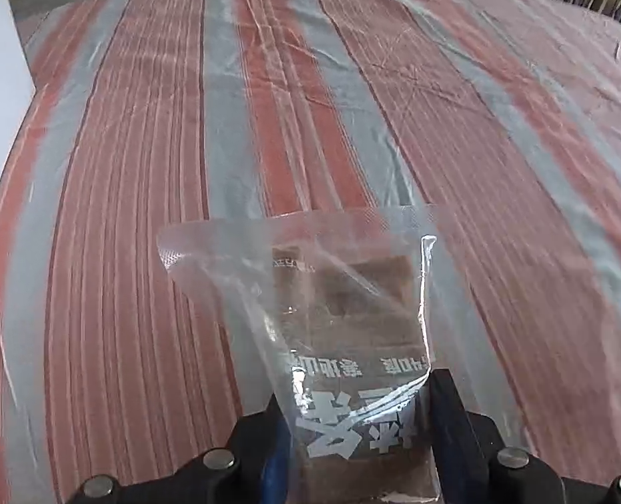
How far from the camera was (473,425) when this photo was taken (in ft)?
0.273

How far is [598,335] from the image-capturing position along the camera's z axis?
6.38 inches

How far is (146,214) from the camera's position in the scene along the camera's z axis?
0.614 feet

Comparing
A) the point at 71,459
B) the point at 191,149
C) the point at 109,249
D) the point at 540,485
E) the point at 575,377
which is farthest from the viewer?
the point at 191,149

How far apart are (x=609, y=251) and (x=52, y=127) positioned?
0.356 meters

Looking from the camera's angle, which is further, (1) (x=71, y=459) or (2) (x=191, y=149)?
(2) (x=191, y=149)

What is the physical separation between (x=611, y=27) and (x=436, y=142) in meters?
0.575

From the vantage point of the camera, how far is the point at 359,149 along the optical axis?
0.219 meters

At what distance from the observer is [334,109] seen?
0.781 feet

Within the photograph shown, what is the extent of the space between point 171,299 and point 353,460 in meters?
0.099

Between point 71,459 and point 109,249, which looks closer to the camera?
point 71,459

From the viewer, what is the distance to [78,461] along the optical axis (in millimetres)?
123

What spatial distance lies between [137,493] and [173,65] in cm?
27.0

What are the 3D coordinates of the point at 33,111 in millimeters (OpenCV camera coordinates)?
(-203, -103, 234)

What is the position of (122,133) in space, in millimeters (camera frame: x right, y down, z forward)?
(-113, -70, 219)

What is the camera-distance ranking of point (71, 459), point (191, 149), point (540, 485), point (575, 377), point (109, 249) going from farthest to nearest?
point (191, 149) > point (109, 249) > point (575, 377) > point (71, 459) > point (540, 485)

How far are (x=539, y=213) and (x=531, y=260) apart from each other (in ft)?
0.120

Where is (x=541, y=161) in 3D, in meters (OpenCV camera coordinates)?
(0.147, -0.061, 0.230)

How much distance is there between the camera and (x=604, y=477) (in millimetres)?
123

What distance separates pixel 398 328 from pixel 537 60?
0.336 metres

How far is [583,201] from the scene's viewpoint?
214 mm

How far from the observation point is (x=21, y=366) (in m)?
0.141

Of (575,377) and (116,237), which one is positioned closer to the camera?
(575,377)
